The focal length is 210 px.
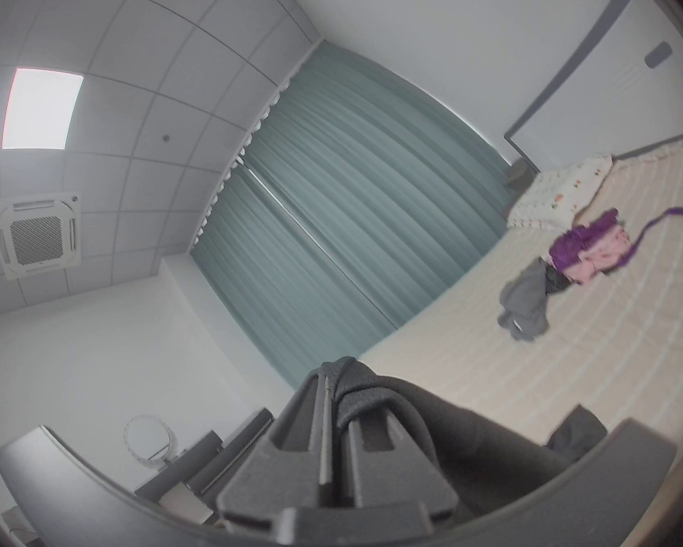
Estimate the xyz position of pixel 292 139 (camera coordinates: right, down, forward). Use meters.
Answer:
(-0.490, -1.352, 1.882)

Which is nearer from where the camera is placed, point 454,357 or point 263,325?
point 454,357

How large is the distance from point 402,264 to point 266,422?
2.25m

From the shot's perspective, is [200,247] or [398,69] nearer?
[398,69]

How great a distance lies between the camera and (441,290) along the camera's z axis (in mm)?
1738

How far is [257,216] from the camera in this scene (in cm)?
219.6

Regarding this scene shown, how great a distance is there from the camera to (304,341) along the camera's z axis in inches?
91.40

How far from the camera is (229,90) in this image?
139.8cm

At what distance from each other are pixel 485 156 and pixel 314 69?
1.87 meters

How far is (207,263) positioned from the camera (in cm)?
265.4

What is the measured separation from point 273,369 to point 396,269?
1997 millimetres

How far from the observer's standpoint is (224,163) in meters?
2.10

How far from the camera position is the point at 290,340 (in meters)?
2.39

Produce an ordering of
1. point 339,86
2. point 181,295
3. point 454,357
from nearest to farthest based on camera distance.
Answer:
point 454,357 < point 339,86 < point 181,295

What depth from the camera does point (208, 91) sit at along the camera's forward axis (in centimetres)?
126.1

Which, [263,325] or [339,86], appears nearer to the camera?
[339,86]

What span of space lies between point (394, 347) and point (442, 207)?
45.18 inches

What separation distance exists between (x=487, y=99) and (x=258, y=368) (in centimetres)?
334.9

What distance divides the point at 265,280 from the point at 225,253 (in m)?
0.71

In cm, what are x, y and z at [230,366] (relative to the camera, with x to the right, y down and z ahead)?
(-129.2, 110.8, 221.3)

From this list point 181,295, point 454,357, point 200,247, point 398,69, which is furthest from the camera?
point 200,247

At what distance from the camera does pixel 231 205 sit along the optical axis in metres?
2.30

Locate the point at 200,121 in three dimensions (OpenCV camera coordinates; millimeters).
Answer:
(-1315, -1408, 1448)
